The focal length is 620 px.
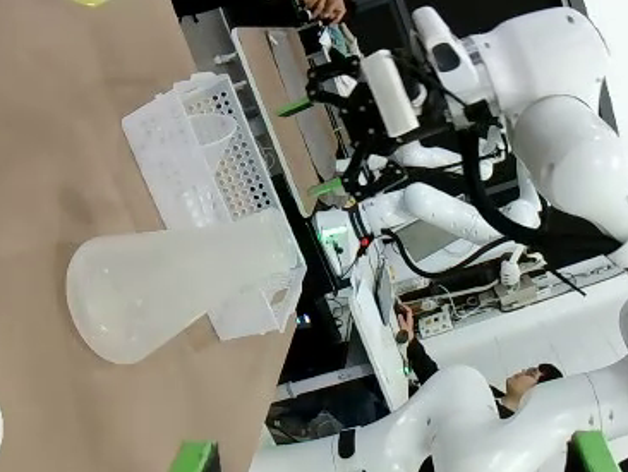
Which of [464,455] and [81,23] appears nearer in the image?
[81,23]

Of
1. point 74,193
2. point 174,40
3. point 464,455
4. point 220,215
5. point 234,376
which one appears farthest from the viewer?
point 174,40

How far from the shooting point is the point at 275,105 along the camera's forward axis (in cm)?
187.0

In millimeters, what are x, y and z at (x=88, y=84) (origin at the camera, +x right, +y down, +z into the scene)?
(-226, -150, 579)

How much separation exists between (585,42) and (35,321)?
1.829 ft

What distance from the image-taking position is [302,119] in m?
2.191

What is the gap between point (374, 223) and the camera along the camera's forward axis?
200.2 cm

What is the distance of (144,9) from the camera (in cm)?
77.9

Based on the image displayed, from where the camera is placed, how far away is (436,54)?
21.73 inches

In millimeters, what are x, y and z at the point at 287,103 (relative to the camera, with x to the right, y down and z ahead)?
(-93, -436, 2022)

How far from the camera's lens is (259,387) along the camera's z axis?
2.435 feet

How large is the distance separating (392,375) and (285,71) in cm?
114.6

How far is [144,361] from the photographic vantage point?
524mm

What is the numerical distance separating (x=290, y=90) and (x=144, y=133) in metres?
1.583

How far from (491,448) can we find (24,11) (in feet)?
2.402

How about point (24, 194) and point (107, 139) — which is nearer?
point (24, 194)

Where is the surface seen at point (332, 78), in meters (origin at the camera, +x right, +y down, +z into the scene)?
(0.017, -0.169, 0.651)

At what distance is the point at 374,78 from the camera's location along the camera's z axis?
0.532m

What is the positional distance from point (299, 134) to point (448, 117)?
1.513m

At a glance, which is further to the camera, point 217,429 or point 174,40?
point 174,40

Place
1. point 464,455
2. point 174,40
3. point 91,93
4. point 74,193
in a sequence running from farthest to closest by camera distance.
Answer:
1. point 174,40
2. point 464,455
3. point 91,93
4. point 74,193

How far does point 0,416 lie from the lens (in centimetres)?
32.3

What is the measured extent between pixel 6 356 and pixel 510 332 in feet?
15.108
